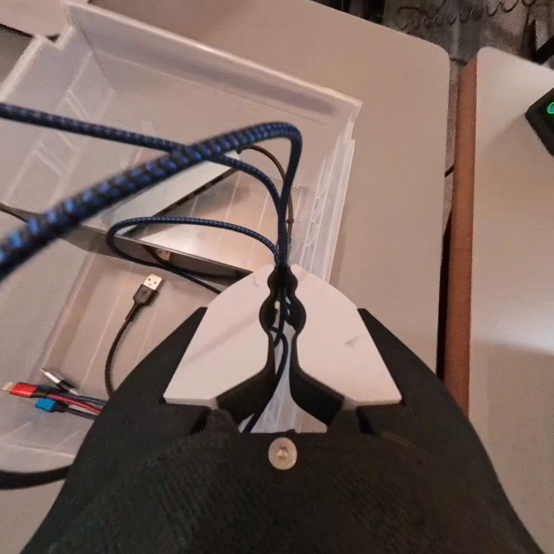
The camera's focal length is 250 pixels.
the worktop at (385,85) z distance from camera - 327mm
point (492,255) z distance from camera - 272mm
farther target (point (395,308), point (269,108)) - point (395,308)
point (123,225) z distance from camera - 193mm
point (41,399) rearward offset from point (39,47) - 33mm
